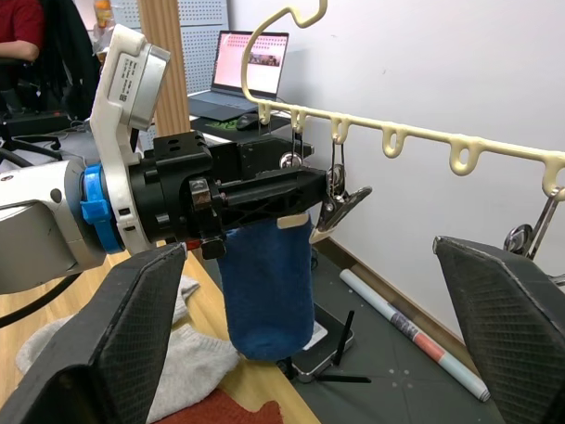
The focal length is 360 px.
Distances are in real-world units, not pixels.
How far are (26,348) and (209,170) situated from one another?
299 mm

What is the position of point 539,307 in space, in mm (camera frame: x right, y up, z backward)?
(47, -17, -65)

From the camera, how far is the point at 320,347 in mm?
1021

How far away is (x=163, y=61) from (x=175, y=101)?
332mm

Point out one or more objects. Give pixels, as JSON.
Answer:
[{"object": "blue sock", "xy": [267, 289]}, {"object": "laptop", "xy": [252, 67]}]

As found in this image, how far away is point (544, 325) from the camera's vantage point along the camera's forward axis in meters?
0.063

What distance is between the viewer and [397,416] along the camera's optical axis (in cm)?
92.6

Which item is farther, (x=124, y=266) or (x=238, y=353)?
(x=238, y=353)

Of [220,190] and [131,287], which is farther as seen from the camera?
[220,190]

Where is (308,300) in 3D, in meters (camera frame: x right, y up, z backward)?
(0.024, -0.080, -0.331)

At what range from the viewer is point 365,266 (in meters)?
1.256

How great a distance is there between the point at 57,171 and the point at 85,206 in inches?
1.03

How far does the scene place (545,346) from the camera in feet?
0.205

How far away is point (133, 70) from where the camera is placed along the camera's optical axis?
17.7cm

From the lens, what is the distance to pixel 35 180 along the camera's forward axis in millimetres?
183

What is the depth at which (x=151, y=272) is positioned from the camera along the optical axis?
0.257 feet

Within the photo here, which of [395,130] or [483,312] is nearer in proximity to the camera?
[483,312]

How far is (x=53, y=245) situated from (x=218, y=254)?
0.087 metres
